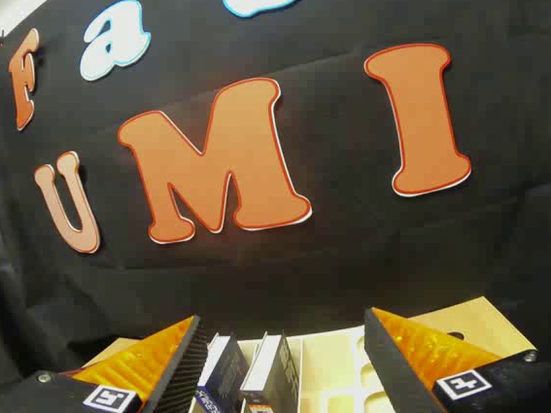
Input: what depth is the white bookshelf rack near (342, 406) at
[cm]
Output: roughly 44.4 cm
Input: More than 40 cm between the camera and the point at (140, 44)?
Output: yes
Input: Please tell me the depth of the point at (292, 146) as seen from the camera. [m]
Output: roughly 0.539 m
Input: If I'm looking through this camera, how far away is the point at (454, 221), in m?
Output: roughly 0.558 m
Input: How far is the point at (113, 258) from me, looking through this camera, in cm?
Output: roughly 68.2 cm
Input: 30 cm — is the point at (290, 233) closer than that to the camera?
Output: no
